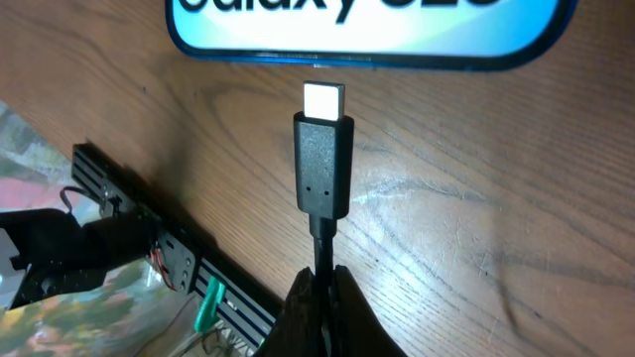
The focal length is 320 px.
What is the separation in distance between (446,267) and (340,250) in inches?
3.69

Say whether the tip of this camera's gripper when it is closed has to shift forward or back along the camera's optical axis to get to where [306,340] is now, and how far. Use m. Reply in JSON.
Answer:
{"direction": "back", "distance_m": 0.034}

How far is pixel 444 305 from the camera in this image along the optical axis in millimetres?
259

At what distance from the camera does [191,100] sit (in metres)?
0.366

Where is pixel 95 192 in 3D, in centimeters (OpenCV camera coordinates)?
(-32.1, 2.3, 46.9)

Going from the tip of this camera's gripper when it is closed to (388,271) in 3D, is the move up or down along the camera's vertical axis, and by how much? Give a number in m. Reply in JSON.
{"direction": "down", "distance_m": 0.047}

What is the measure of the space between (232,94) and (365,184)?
16.8 cm

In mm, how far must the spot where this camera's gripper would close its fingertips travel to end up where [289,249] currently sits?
242

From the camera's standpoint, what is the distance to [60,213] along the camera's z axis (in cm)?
34.2

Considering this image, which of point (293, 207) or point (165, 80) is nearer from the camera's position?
point (293, 207)

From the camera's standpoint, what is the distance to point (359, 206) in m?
0.283

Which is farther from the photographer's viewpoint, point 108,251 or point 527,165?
point 108,251

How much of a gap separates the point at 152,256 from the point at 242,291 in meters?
0.141

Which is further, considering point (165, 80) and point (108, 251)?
point (165, 80)

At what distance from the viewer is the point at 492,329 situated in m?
0.242

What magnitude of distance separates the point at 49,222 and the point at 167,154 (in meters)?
0.140

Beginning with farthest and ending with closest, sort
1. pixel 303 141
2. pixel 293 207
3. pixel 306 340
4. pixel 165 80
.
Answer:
pixel 165 80 → pixel 293 207 → pixel 303 141 → pixel 306 340

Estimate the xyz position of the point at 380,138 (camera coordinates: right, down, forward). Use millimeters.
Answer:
(54, -31, 262)

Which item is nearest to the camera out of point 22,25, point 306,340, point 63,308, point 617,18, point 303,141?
point 306,340

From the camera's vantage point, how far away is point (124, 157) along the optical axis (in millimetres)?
459

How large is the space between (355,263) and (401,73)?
0.553 ft

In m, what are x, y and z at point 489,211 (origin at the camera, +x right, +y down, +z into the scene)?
(0.125, 0.025, 0.229)

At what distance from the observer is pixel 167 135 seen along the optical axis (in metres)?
0.401

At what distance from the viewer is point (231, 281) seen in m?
0.368

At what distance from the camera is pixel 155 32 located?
0.378m

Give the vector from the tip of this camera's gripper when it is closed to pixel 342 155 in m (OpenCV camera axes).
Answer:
(0.007, -0.040, -0.014)

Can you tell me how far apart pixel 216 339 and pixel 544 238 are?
1.915m
